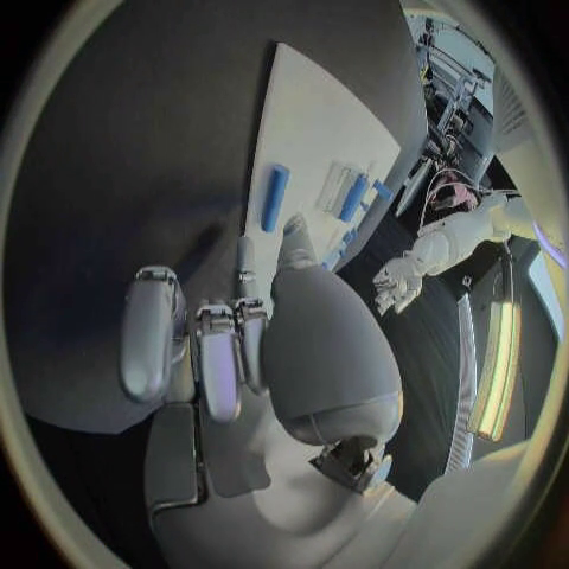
- From where this photo was taken, how far away is the spot at (357, 184), in millimeters? Answer in a sentence.
- The camera is 183 mm from the spot at (357, 184).
- whether the spot at (346, 203) is farther from the viewer than the spot at (344, 119)
(Y/N)
- Y
- In this picture, how far from the camera is the spot at (387, 160), in millimeters? Tell me briefly.
- 251 mm from the camera.
